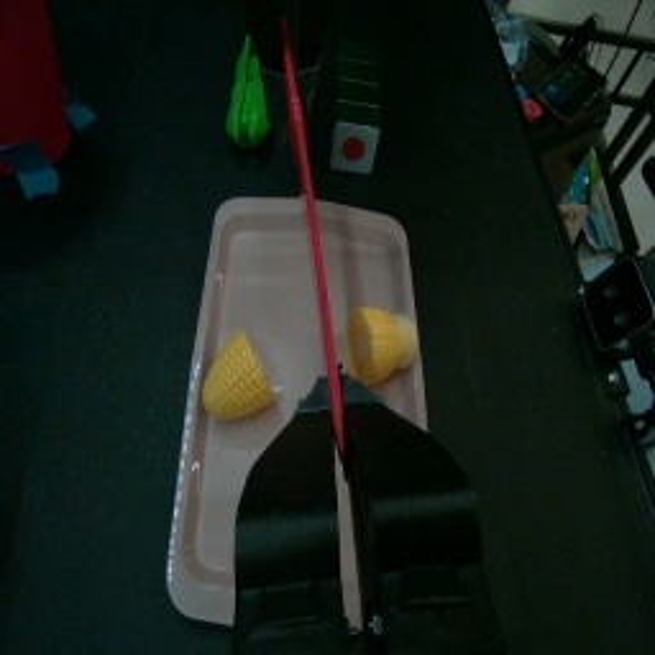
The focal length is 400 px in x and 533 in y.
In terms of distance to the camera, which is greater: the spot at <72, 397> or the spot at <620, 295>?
The spot at <620, 295>, I'd say.
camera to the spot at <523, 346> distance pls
Approximately 301 mm.
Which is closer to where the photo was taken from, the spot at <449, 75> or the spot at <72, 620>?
The spot at <72, 620> is closer to the camera.
